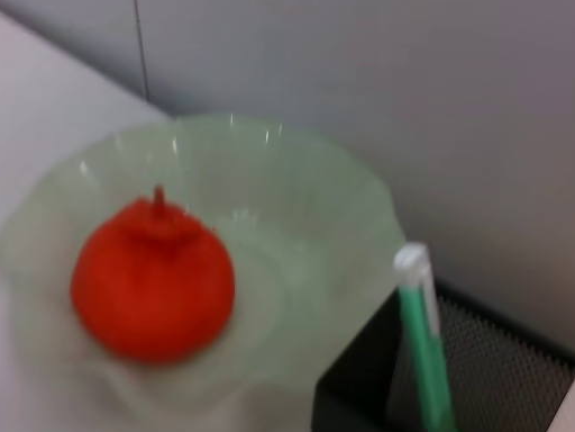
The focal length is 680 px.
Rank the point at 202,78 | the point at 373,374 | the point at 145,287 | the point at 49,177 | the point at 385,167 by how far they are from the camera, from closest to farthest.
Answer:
the point at 373,374 < the point at 145,287 < the point at 49,177 < the point at 385,167 < the point at 202,78

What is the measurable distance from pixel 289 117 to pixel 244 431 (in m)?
0.228

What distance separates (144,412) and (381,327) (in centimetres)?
14.3

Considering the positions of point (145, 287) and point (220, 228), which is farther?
point (220, 228)

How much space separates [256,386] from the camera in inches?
14.15

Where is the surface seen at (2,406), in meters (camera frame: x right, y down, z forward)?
(-0.144, 0.096, 0.351)

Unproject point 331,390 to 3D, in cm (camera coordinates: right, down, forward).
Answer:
(1.6, 6.3, 24.8)

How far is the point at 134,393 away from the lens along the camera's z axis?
31.1 centimetres

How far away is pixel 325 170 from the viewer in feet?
1.382

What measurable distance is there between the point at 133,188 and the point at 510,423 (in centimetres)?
25.6

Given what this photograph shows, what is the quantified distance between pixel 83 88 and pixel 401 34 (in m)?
0.290

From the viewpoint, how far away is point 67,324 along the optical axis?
0.353 meters

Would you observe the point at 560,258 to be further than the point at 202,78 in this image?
No

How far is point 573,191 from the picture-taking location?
0.373 m

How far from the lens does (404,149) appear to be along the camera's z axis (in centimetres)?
43.2

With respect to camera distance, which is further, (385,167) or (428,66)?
(385,167)

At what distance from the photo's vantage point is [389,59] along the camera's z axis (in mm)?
402

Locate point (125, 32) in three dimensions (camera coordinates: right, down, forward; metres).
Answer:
(-0.132, -0.150, 0.555)

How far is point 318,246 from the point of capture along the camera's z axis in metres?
0.420

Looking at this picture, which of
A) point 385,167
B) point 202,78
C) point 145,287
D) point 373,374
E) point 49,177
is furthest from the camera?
point 202,78

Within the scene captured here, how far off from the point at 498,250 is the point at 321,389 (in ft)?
0.737

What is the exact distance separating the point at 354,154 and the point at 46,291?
216 mm

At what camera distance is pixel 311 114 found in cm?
46.8
